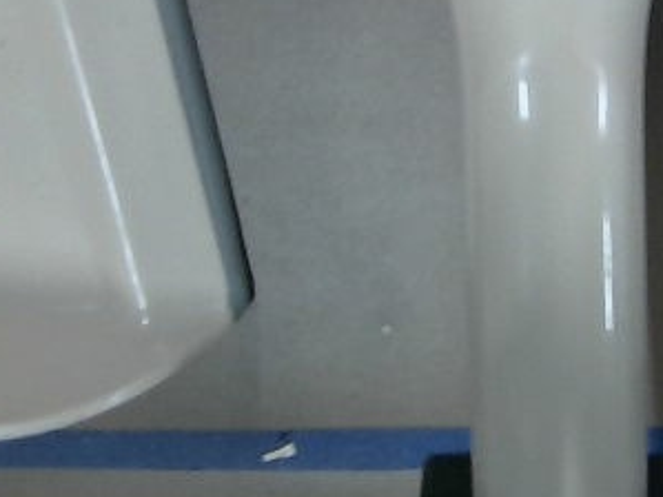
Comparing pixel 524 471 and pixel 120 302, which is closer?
pixel 524 471

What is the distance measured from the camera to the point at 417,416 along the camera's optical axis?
21.1cm

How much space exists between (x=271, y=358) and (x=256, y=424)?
17 mm

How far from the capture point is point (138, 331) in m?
0.214

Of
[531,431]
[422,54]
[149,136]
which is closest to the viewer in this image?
[531,431]

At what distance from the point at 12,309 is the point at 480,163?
0.122 meters

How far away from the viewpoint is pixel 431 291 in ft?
0.652

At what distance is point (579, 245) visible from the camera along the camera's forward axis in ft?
0.435

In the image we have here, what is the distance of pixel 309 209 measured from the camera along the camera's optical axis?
19.9 cm

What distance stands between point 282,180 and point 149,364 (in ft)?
0.139

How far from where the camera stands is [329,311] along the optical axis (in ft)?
0.678

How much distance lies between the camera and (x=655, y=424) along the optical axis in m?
0.196

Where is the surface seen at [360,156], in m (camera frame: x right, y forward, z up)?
(0.005, 0.191, 0.017)

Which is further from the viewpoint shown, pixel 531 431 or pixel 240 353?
pixel 240 353

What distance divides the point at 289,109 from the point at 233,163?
0.016 meters

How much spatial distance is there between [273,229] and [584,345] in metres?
0.083

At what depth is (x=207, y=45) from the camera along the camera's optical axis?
0.191m

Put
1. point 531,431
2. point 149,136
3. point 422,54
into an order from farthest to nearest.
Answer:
1. point 149,136
2. point 422,54
3. point 531,431

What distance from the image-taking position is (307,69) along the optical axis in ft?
0.614

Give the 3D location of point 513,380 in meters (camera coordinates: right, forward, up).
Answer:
(0.024, 0.138, -0.018)

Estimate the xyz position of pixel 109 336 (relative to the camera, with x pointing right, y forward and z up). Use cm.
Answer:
(-4.3, 21.3, -1.7)

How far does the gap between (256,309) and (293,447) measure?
3.2 cm

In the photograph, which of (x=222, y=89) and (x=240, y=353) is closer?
(x=222, y=89)
